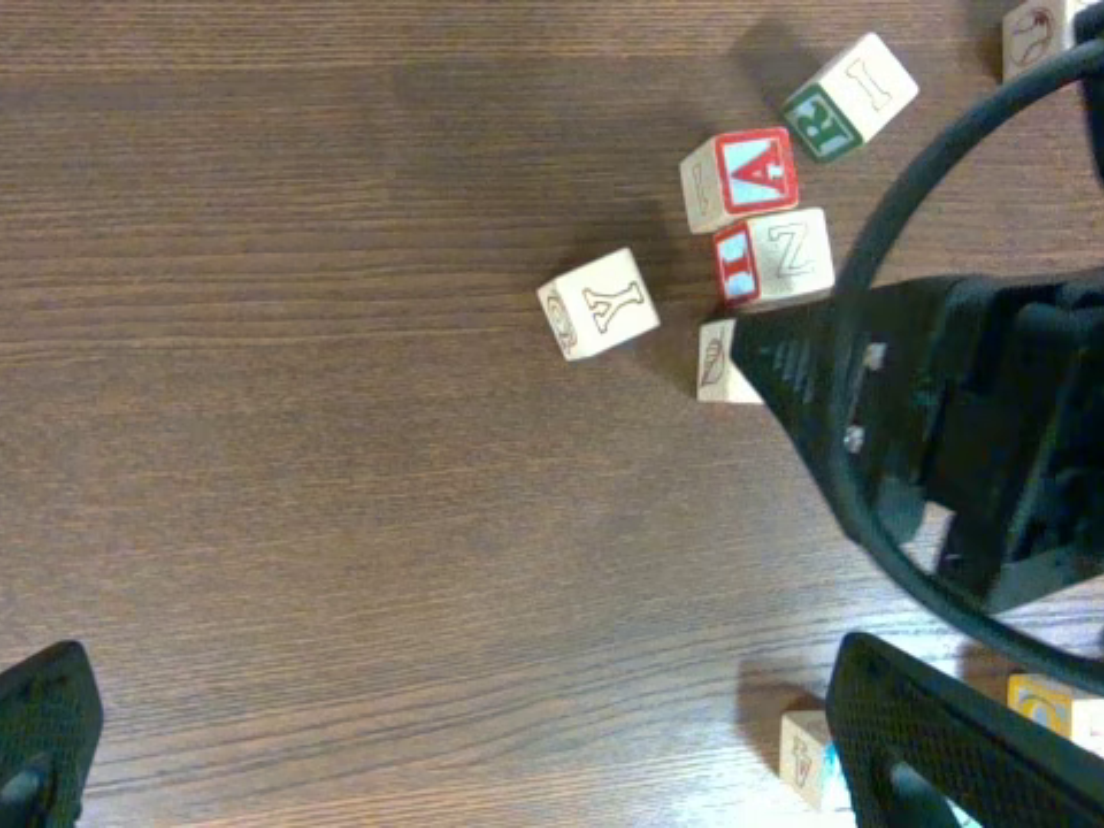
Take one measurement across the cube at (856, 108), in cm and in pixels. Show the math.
True span ≈ 3.1 cm
Edges: (823, 70), (877, 133)
Apparent span = √((877 − 823)² + (133 − 70)²) = 83 px
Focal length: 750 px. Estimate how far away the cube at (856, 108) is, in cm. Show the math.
Depth = focal length × true span / apparent span = 750 × 3.1 / 83 = 28.0 cm
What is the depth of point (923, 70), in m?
0.315
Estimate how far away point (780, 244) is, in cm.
27.5
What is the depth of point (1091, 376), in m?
0.144
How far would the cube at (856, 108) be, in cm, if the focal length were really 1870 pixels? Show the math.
Depth = focal length × true span / apparent span = 1870 × 3.1 / 83 = 69.8 cm
